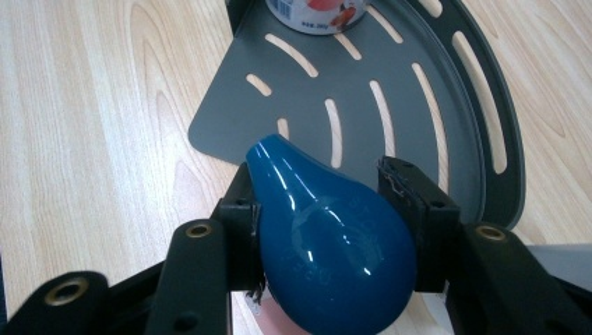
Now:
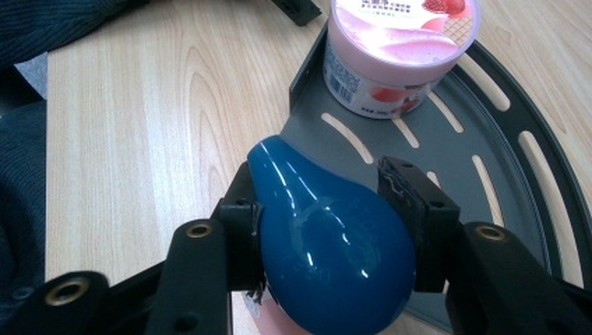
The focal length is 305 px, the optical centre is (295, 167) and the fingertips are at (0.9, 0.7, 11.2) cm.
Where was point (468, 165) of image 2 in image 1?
[409, 73]
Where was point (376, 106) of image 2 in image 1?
[315, 19]
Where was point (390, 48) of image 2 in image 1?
out of view
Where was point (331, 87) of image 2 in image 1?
[270, 3]
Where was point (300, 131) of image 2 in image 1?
[246, 54]
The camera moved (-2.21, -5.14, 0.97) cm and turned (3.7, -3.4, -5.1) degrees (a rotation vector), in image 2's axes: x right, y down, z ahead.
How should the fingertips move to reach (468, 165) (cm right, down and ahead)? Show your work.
Match in image 1: (409, 73)
Lens distortion: small
Without the rotation = (409, 73) rotated by (-3.7, 3.4, 5.1) degrees = (435, 103)
Shift in y = 103 - 165 = -62 px
Pixels from centre = 103 - 167 = -64 px
Depth = (focal length × move down - pixels from centre × move ahead) / shift = (305 × (-5.14) - (-64) × 0.97) / (-62) = (-1567.7 - (-62.08)) / (-62) = -1505.62 / (-62) = 24.3 cm
Right of the camera ≈ 13.9 cm
Down from the camera ≈ -0.1 cm
From the fingertips = (right, down, depth) - fingertips = (13.9, -0.1, 24.3) - (0.9, 0.7, 11.2) = (13.0, -0.8, 13.1) cm
Between the fingers? no
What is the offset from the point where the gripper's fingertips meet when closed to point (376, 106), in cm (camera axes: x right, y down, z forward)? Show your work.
Match in image 1: (315, 19)
Lens distortion: small
Without the rotation = (315, 19) rotated by (-3.7, 3.4, 5.1) degrees = (344, 45)
Shift in y = 45 - 106 = -61 px
Pixels from centre = 45 - 167 = -122 px
Depth = (focal length × move down - pixels from centre × move ahead) / shift = (305 × (-5.14) - (-122) × 0.97) / (-61) = (-1567.7 - (-118.34)) / (-61) = -1449.36 / (-61) = 23.8 cm
Right of the camera = (x - centre x) × depth / focal length = (376 - 295) × 23.8 / 305 = 6.3 cm
Down from the camera = (y - centre y) × depth / focal length = (106 - 167) × 23.8 / 305 = -4.8 cm
From the fingertips = (right, down, depth) - fingertips = (6.3, -4.8, 23.8) - (0.9, 0.7, 11.2) = (5.4, -5.5, 12.6) cm
Between the fingers? no
